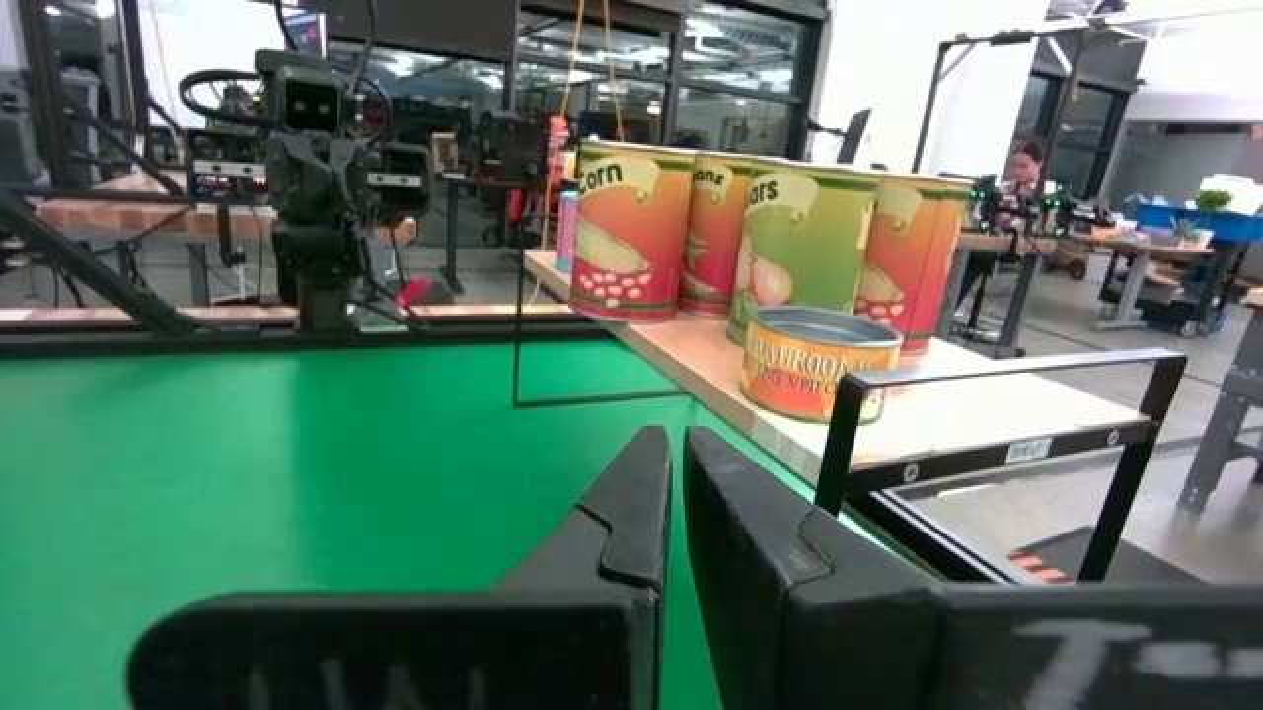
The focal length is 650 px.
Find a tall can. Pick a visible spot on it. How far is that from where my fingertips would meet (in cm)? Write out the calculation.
Where the fingertips would meet: at (690, 464), depth ≈ 10.9 cm
Tall can: at (810, 206), depth ≈ 30.6 cm
Forward = object depth − fingertip depth = 30.6 − 10.9 = 19.7 cm
Right of the fingertips ≈ 7.6 cm
Down from the fingertips ≈ -8.9 cm
Distance = √(forward² + right² + down²) = √(19.7² + 7.6² + (-8.9)²) = 22.9 cm
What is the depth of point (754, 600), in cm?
6.8
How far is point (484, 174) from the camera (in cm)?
468.2
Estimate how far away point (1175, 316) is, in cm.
466.8
